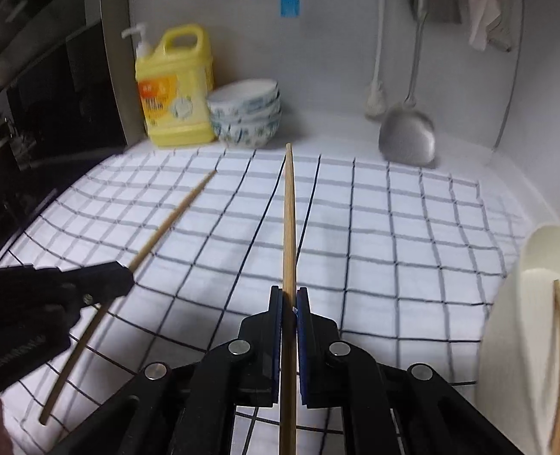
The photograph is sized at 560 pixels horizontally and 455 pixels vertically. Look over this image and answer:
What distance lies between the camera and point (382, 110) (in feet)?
1.295

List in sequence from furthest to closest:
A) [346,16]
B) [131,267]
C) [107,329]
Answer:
1. [346,16]
2. [107,329]
3. [131,267]

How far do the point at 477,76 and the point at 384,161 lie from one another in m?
0.261

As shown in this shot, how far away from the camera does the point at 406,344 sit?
171 mm

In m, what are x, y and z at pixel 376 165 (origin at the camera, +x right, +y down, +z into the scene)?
(0.129, -0.085, 0.334)

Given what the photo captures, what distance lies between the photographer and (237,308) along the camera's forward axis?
204 mm

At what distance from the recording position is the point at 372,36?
0.324m

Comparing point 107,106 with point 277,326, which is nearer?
point 277,326

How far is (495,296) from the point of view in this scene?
0.615 ft

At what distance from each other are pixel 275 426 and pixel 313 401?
10.2cm

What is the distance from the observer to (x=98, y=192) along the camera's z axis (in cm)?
34.4

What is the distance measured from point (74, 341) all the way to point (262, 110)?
1.205ft

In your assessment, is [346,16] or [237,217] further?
[346,16]

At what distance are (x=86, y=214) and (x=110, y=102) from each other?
0.834ft

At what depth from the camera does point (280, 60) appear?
15.29 inches

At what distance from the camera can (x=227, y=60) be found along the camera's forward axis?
15.69 inches

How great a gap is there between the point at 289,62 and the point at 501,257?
428 millimetres

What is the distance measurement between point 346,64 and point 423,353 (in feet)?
1.387

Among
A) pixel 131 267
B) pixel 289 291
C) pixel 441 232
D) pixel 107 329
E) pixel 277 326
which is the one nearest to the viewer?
pixel 277 326

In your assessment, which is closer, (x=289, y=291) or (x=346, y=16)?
(x=289, y=291)

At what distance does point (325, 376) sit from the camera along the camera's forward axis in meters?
0.070

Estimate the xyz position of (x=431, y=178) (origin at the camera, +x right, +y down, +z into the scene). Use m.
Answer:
(0.205, -0.068, 0.311)

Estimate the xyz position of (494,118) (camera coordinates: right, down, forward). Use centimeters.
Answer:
(40.7, -21.5, 34.8)
